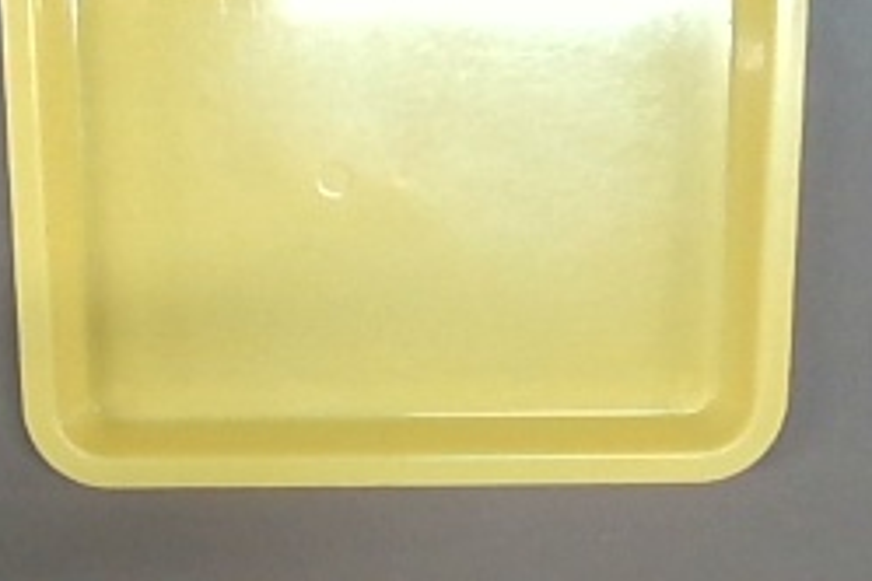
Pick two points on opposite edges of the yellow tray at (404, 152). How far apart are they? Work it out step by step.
True size ~ 33.2 cm
Edges: (13, 173), (798, 166)
Size in pixels = sqrt((798 - 13)**2 + (173 - 166)**2) = 785 px
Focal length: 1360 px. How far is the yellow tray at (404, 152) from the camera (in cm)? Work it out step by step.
Distance from the camera = focal length * true size / size in pixels = 1360 * 33.2 / 785 = 57.5 cm
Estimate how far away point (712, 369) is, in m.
0.611
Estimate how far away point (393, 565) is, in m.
0.630
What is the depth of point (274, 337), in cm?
61.3
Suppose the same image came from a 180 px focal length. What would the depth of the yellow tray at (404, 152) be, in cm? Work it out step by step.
Distance from the camera = focal length * true size / size in pixels = 180 * 33.2 / 785 = 7.6 cm
